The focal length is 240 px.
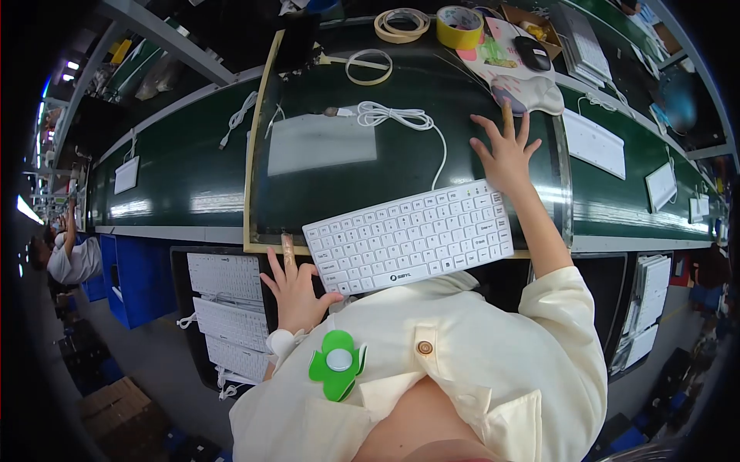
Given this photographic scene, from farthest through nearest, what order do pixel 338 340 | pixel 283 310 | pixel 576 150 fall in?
pixel 576 150
pixel 283 310
pixel 338 340

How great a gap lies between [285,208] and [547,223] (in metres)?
0.409

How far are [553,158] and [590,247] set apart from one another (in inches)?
10.90

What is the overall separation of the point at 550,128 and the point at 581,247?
29.0 centimetres

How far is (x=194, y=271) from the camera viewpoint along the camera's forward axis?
54.4 cm

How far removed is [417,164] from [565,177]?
0.281 meters

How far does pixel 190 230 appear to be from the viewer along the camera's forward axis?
50.3cm

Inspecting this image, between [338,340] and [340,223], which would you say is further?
[340,223]

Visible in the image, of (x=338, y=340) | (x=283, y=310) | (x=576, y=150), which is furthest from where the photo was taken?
(x=576, y=150)

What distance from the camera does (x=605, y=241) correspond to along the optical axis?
0.407 meters

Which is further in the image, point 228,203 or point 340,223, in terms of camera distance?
point 228,203

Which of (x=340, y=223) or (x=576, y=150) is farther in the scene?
(x=576, y=150)

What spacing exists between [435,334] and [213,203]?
1.908ft

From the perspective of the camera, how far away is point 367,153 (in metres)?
0.441

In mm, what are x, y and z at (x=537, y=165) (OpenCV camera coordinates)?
(265, -118, 334)

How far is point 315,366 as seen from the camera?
194 mm

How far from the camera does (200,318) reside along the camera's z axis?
548 mm

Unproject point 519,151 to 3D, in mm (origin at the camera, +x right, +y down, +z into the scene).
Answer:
(204, -124, 298)

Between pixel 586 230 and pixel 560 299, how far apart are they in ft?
1.049

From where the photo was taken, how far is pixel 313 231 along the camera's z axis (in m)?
0.342

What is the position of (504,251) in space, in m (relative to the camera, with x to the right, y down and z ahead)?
(0.187, 0.027, 0.330)

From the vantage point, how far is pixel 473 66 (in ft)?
1.070

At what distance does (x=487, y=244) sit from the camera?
1.080ft
